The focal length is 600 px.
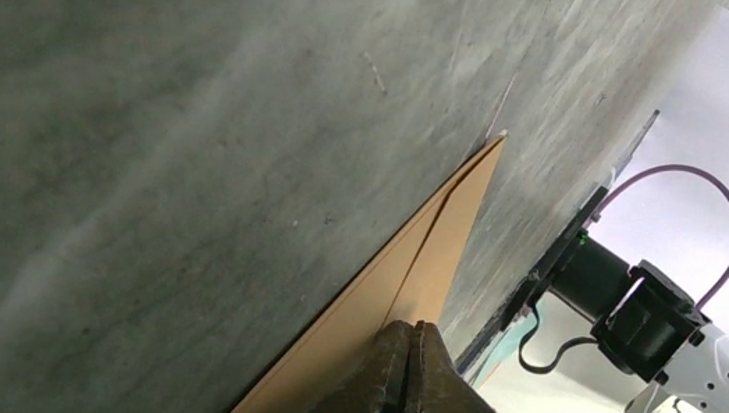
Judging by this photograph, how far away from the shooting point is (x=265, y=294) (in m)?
0.075

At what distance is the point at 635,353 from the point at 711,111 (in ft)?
1.167

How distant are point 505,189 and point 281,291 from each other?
4.15 inches

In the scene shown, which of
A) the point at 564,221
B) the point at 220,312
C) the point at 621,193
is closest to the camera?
the point at 220,312

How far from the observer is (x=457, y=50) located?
3.12 inches

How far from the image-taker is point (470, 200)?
0.425 ft

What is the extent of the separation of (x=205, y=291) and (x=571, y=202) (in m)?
0.373

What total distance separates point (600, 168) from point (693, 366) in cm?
19.8

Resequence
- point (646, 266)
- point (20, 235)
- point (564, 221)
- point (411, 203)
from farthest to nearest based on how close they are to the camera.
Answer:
point (646, 266)
point (564, 221)
point (411, 203)
point (20, 235)

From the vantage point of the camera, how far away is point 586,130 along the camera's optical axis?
9.54 inches

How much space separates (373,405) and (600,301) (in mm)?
499

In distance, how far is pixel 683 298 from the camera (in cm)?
49.6

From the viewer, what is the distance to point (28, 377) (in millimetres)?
48

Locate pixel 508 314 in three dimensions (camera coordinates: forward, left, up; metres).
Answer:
(0.504, -0.125, -0.094)

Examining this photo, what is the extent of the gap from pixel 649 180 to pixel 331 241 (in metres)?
0.799

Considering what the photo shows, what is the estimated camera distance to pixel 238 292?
69 millimetres

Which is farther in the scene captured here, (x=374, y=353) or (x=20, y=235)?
(x=374, y=353)

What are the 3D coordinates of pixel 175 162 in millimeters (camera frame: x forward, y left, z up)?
(48, 14, 3)

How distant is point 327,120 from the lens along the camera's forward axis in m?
0.063

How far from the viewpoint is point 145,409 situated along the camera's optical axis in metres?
0.067

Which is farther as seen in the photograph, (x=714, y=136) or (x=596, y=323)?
(x=714, y=136)

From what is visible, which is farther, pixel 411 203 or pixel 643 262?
pixel 643 262

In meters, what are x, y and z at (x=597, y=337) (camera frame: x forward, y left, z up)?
(0.535, -0.218, -0.122)
